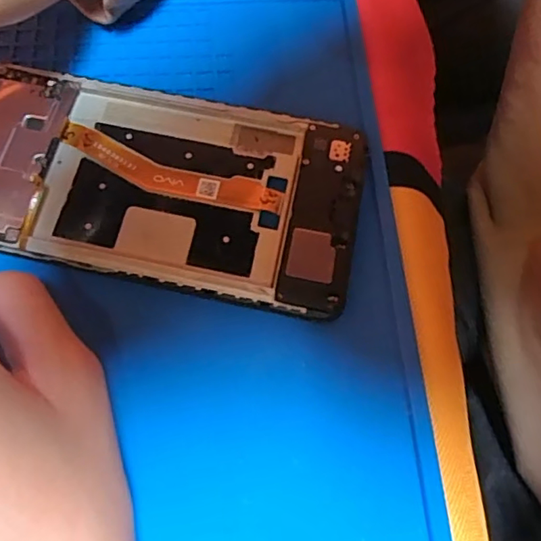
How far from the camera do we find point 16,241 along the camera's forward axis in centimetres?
17.0

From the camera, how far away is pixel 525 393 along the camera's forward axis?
1.108 ft

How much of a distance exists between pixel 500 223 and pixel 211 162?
236 mm

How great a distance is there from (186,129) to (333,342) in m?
0.09

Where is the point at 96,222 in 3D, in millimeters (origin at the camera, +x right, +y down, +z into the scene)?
(-59, -16, 177)

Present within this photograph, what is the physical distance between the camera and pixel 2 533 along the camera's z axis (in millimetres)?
109

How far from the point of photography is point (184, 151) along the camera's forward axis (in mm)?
188

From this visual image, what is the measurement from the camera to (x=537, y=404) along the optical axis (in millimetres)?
336

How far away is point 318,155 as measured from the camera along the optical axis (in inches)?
7.35

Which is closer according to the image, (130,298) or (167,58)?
(130,298)

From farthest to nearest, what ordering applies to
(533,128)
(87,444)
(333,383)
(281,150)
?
(533,128) > (281,150) > (333,383) > (87,444)

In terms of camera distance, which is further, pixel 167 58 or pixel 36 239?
pixel 167 58

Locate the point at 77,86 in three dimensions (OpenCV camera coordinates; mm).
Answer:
(-72, -68, 192)

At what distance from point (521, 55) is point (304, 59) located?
155 mm

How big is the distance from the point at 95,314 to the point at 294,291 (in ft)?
0.21

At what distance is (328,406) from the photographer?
0.543 ft

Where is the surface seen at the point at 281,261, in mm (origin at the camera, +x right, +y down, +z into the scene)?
(3, -3, 174)

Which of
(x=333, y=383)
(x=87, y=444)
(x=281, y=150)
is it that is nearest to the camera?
(x=87, y=444)

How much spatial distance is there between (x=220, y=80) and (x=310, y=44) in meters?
0.04

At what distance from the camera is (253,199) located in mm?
183

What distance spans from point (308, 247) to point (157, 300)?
0.05 meters

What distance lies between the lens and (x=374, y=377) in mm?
170
